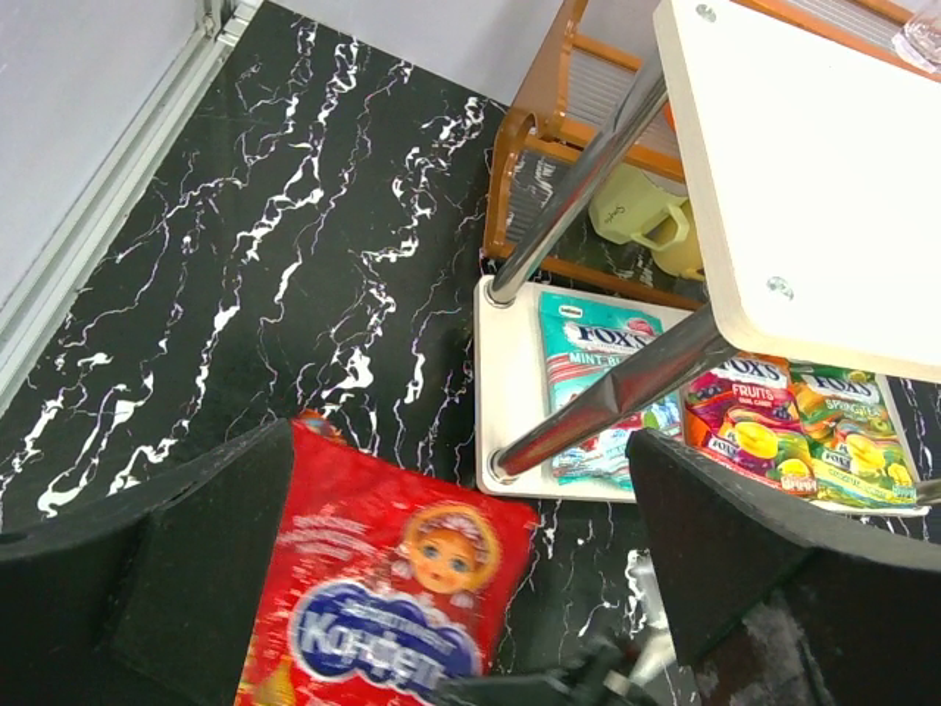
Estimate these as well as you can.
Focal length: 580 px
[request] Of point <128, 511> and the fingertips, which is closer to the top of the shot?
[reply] The fingertips
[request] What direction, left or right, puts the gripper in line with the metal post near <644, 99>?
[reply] Right
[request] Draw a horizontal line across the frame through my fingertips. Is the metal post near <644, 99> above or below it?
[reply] Above
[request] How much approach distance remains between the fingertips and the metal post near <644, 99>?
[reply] About 23 cm
